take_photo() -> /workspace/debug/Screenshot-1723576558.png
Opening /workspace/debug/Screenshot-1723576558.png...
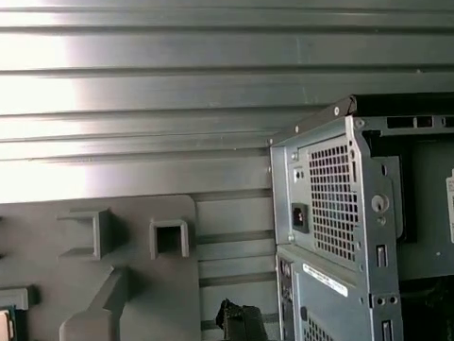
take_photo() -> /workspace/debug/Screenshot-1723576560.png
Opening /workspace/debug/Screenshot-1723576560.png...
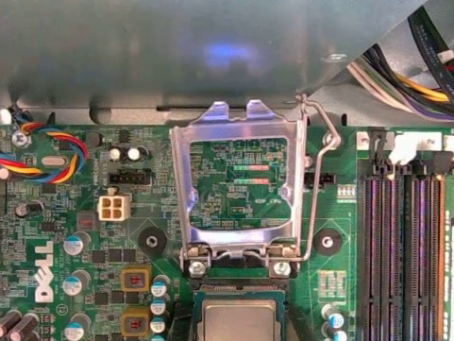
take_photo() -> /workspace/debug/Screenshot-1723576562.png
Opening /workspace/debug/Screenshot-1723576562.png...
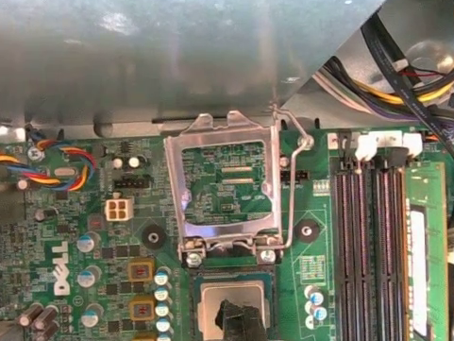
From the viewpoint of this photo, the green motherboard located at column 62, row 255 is 7.2 inches away.
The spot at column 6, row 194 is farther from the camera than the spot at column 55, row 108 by 0.9 inches.
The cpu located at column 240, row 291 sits 7.0 inches from the camera.
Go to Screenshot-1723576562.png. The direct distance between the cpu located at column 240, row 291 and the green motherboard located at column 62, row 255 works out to 3.5 inches.
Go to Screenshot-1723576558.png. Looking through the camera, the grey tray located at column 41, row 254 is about 12.6 inches away.
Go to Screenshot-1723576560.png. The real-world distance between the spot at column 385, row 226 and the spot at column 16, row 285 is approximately 6.3 inches.
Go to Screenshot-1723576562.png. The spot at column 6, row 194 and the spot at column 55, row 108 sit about 2.1 inches from each other.
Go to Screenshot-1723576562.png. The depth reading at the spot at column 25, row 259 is 7.1 inches.
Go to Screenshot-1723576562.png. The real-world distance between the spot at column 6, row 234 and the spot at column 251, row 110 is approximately 5.3 inches.
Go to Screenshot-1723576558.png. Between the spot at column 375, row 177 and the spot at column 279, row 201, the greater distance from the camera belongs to the spot at column 279, row 201.
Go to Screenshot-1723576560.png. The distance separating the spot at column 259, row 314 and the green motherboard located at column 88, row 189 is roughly 3.5 inches.
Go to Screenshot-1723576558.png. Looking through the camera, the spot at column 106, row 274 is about 12.9 inches away.
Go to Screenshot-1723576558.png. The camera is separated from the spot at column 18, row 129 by 13.0 inches.
